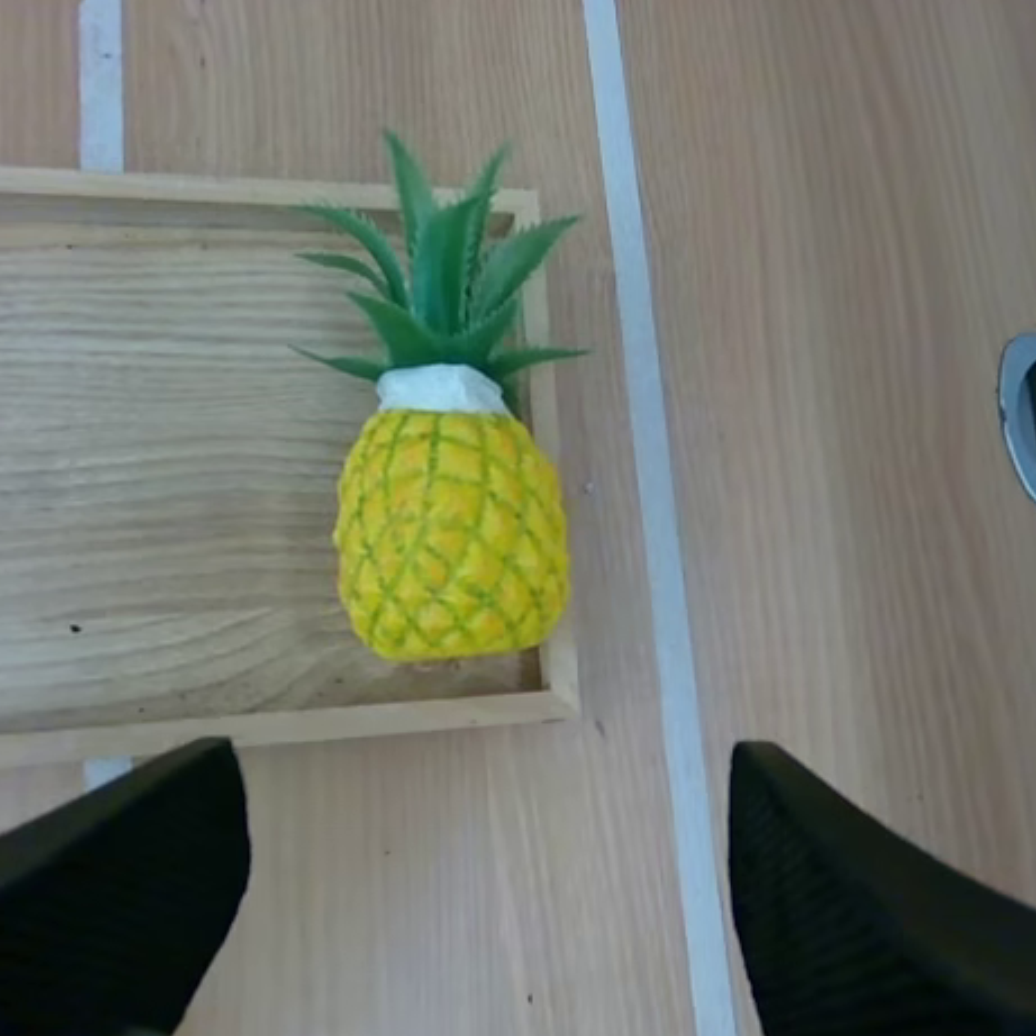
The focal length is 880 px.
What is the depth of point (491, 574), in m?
0.206
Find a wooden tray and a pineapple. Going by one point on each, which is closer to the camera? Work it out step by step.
Wooden tray: at (102, 455), depth ≈ 24.3 cm
Pineapple: at (452, 513), depth ≈ 20.4 cm
Depths: 20.4 < 24.3
Closer: pineapple
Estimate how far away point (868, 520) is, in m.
0.301
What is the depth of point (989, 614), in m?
0.305
